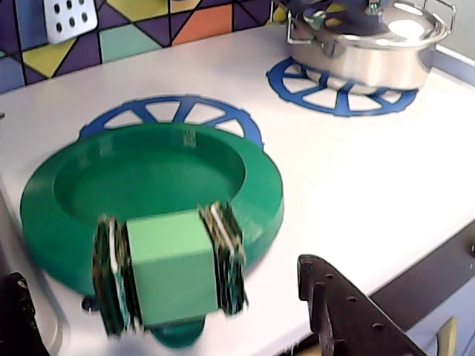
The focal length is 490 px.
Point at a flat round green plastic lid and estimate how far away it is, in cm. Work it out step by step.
Pixel: (142, 186)
Edges: (21, 224), (281, 182)
Apparent size = sqrt((281 - 21)^2 + (224 - 182)^2) = 263 px
Actual size ≈ 10.6 cm
Depth = focal length * actual size / apparent size = 490 * 10.6 / 263 = 19.7 cm
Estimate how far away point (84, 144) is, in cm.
22.8
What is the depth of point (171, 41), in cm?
39.8
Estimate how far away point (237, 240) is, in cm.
13.0
